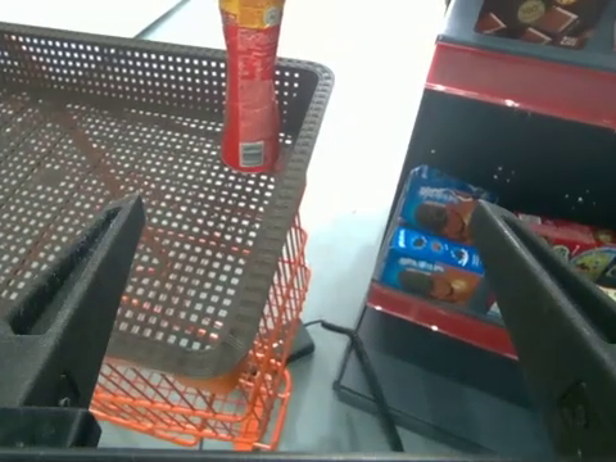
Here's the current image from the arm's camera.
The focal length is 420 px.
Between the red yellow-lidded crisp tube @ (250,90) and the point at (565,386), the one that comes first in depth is the point at (565,386).
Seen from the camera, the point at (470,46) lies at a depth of 373 mm.
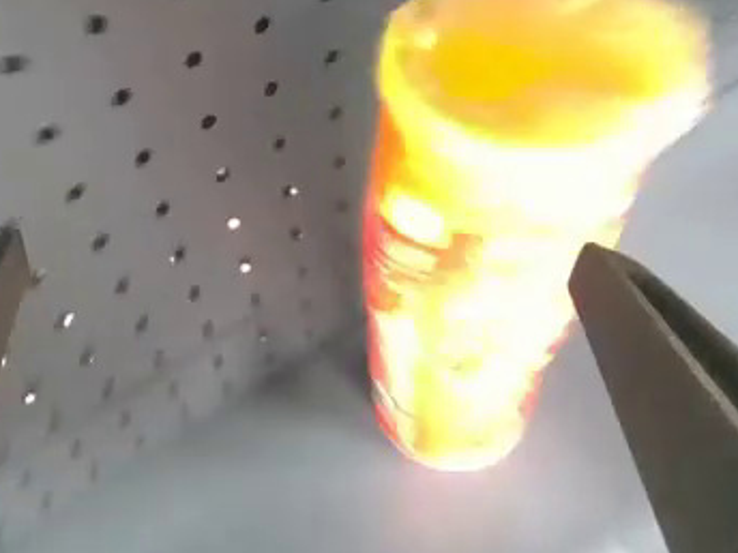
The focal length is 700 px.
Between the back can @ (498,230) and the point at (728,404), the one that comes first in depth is the point at (728,404).
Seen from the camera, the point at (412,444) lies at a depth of 325 mm.
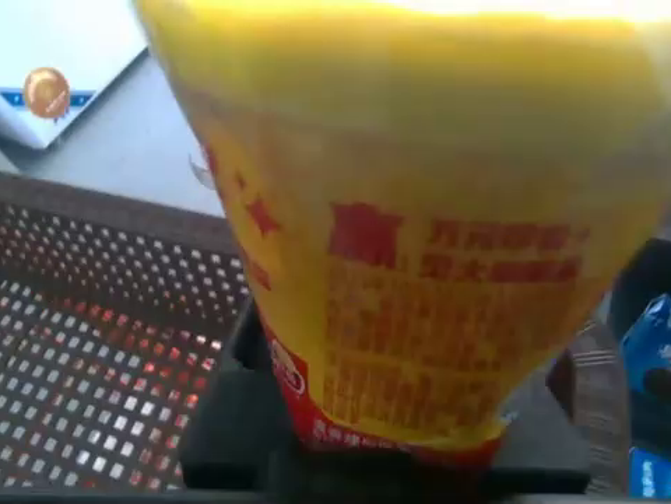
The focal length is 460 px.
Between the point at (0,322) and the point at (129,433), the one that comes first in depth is the point at (129,433).
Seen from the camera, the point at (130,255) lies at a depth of 245 mm.
